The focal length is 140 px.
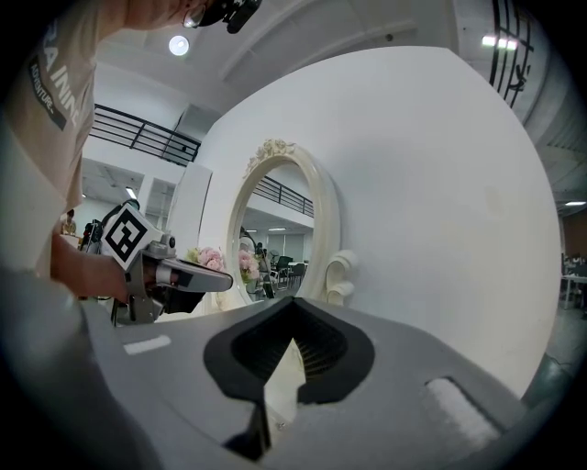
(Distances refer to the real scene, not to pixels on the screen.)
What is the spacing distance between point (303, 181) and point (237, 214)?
0.383 metres

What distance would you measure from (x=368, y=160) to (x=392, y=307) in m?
0.345

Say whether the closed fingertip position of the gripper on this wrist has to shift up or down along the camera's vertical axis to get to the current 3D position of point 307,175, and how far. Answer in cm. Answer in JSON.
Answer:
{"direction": "up", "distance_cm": 20.0}

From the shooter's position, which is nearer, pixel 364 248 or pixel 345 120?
pixel 364 248

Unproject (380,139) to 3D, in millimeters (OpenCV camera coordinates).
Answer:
(222, -240, 287)

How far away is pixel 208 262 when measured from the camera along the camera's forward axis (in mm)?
496

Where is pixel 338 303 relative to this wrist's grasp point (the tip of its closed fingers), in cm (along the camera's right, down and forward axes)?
(9.9, 9.6, 15.5)

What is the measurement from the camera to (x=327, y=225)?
294 mm

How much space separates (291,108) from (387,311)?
2.797ft

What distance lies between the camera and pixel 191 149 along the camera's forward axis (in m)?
2.992

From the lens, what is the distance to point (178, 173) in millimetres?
2524

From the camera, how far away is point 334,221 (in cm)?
30.3

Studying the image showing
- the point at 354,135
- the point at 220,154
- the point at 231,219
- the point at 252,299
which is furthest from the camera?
the point at 220,154

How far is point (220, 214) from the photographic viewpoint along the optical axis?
33.08 inches

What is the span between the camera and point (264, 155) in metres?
0.499

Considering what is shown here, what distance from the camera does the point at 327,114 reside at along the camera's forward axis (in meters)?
0.399

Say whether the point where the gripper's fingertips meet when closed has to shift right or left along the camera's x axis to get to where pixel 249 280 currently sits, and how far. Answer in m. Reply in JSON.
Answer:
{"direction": "left", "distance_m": 0.196}

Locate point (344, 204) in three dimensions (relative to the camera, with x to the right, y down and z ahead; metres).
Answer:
(0.126, -0.069, 0.334)

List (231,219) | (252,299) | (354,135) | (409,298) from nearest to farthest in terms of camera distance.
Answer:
(409,298) → (354,135) → (252,299) → (231,219)

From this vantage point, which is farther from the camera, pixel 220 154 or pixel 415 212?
pixel 220 154

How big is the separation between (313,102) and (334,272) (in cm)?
65.3

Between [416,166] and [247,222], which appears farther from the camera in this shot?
[247,222]

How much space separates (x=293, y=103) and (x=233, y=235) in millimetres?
717

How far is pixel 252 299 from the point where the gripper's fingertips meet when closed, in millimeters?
494

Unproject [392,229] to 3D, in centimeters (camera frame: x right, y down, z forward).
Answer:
(20.7, -0.3, 25.9)

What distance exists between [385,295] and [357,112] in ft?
1.678

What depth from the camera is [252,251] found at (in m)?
0.599
